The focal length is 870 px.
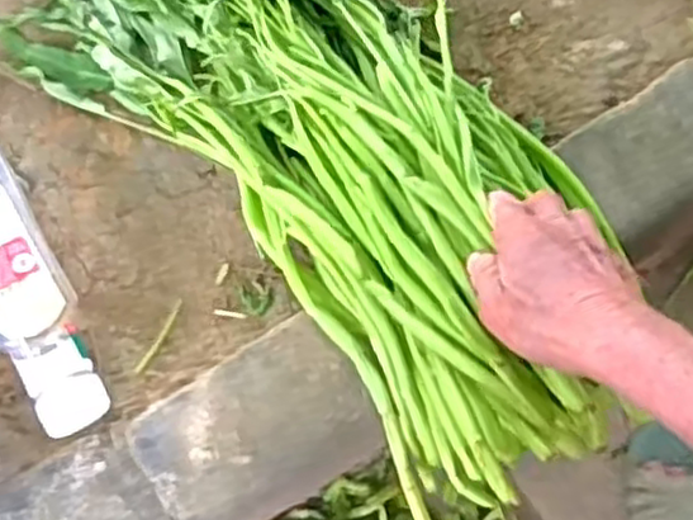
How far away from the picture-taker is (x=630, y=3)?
2.219ft

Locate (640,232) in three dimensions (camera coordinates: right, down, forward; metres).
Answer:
(0.195, -0.019, 0.593)

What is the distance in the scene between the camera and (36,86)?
63.9cm

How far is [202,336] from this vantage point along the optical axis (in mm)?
578

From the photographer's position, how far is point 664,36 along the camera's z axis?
2.165ft

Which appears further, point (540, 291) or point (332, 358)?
point (332, 358)

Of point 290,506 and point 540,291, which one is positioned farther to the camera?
point 290,506

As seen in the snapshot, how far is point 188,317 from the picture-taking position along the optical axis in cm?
58.5

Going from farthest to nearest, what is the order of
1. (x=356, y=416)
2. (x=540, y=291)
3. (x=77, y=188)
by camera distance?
(x=77, y=188)
(x=356, y=416)
(x=540, y=291)

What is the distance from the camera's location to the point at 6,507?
0.52 meters

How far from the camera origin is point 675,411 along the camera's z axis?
1.135 ft

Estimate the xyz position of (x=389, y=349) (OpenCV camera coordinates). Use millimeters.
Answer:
(25, 52, 522)

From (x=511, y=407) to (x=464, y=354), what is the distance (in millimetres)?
37

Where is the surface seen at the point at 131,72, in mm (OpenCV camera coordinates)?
(-156, -135, 618)

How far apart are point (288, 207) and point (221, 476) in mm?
166

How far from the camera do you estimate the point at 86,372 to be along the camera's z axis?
1.777 feet

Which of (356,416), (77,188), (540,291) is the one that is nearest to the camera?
(540,291)

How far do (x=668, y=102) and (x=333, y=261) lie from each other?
26.6 centimetres

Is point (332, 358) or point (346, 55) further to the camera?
point (346, 55)

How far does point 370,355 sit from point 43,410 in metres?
0.20

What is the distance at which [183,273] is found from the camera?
1.972ft

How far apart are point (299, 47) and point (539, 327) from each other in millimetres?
268

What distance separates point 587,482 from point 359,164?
0.29 m
